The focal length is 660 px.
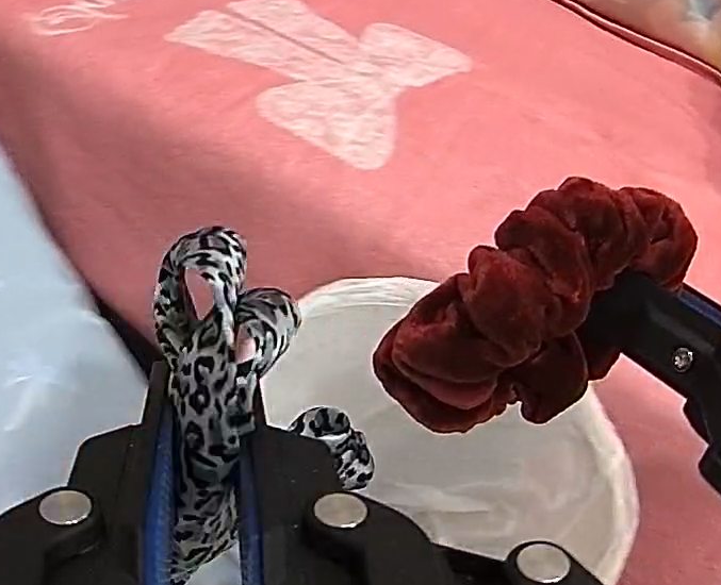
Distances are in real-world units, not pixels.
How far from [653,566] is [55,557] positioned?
20.59 inches

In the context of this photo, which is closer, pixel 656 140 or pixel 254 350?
pixel 254 350

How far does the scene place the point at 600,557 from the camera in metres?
0.345

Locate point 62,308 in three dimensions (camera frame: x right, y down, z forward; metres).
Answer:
(-0.169, 0.012, 0.348)

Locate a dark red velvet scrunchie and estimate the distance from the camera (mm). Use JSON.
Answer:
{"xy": [537, 308], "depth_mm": 145}

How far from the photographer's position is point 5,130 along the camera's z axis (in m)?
0.530

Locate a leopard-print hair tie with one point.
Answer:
(212, 340)

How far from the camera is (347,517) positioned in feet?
0.262

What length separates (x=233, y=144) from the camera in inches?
17.54

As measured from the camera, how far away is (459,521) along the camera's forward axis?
50.9cm

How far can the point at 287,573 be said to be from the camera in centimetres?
7.4

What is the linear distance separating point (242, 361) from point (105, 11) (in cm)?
51.3

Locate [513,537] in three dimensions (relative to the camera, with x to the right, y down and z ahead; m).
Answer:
(0.118, 0.178, 0.448)

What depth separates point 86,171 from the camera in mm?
508

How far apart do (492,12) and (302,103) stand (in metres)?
0.414

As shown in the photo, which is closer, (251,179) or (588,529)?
(588,529)

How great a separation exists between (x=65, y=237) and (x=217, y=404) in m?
0.532

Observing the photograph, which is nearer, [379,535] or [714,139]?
[379,535]

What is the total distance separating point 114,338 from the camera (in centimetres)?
35.3

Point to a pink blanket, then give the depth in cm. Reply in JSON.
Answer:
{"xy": [302, 74], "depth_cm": 51.8}
